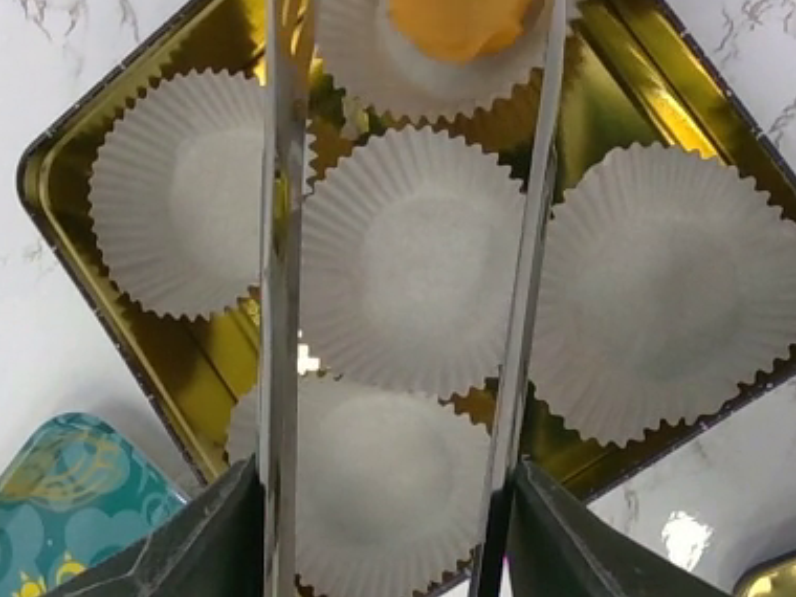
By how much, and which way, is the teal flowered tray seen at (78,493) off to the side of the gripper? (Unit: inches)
Left 4 in

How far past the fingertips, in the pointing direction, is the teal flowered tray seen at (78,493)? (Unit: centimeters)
8 cm

